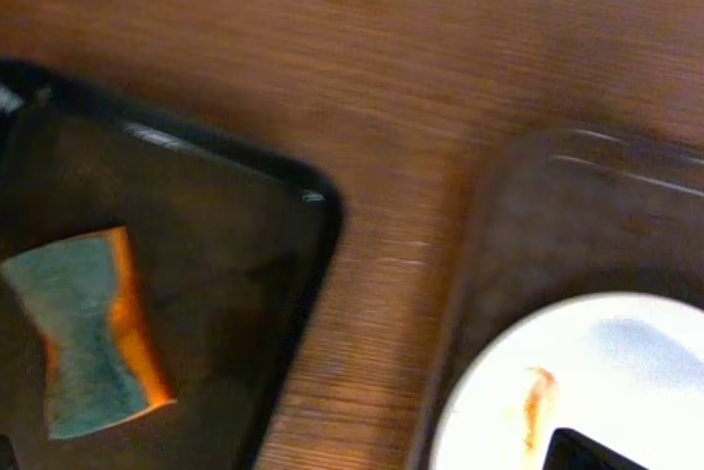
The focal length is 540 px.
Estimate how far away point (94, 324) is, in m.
0.256
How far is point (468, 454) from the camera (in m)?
0.281
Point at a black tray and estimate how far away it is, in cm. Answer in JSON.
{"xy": [228, 308], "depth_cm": 28.4}
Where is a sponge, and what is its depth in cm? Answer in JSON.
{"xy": [94, 329], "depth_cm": 25.6}
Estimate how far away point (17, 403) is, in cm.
28.4
